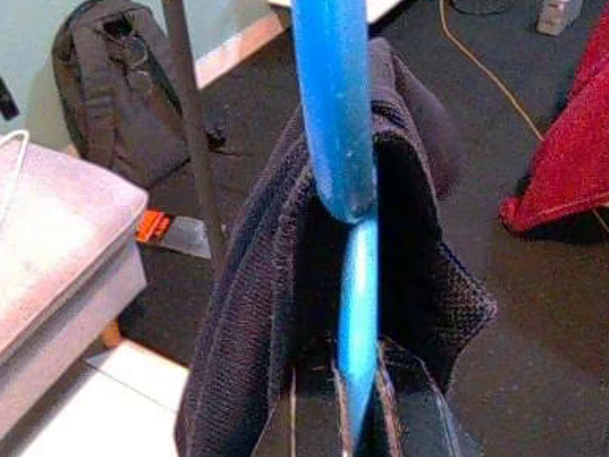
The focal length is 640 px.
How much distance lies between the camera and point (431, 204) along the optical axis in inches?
3.88

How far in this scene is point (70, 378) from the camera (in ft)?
3.731

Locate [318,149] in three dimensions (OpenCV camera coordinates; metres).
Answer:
(0.002, -0.010, 0.079)

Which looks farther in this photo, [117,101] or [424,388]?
[117,101]

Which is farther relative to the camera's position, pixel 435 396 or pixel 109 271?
pixel 109 271

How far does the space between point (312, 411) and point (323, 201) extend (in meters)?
0.027

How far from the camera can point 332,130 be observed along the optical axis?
0.254 ft

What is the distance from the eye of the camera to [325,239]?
0.093 m

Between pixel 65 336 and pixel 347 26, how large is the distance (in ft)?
3.122

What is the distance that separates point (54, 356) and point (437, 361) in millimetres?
921

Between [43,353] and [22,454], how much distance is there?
0.260 metres

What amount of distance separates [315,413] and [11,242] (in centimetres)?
89.6

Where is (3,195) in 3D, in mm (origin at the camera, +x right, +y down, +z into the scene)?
(-447, -49, 946)

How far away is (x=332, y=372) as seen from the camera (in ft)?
0.278

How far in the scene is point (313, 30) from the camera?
7.3cm

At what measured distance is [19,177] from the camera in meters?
0.974

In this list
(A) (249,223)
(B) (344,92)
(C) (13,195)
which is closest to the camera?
(B) (344,92)

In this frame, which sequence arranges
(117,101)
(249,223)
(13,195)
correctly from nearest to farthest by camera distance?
(249,223) → (13,195) → (117,101)

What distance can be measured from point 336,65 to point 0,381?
0.881 m

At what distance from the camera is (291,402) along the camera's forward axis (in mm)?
79

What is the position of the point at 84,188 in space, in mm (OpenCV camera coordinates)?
(-331, -59, 960)

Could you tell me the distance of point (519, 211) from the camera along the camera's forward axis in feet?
4.343

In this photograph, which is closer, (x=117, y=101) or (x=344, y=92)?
(x=344, y=92)
